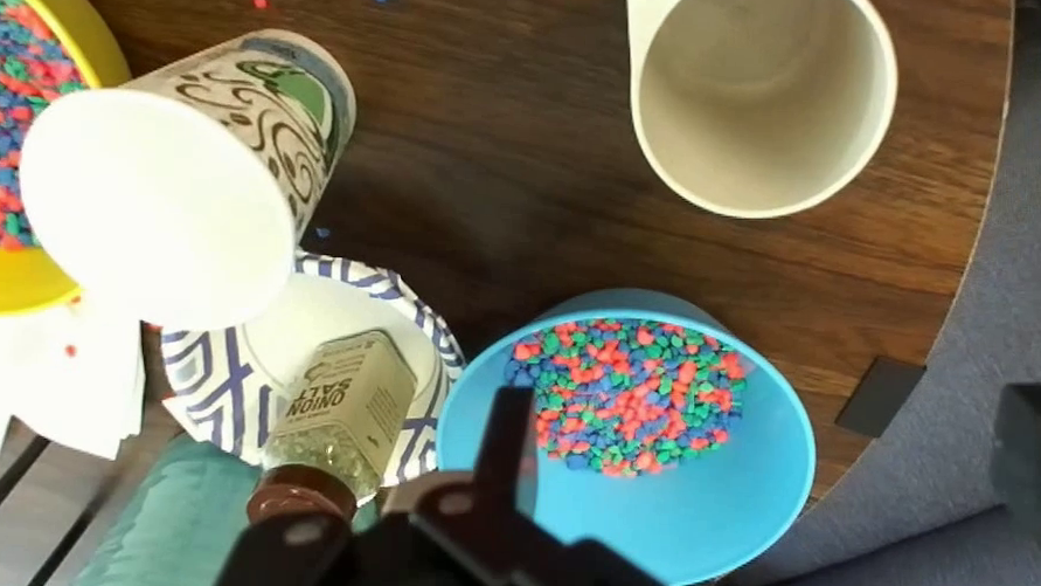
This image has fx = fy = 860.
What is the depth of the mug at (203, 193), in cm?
28.2
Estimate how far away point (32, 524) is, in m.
0.551
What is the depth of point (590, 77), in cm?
36.0
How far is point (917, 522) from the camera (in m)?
1.376
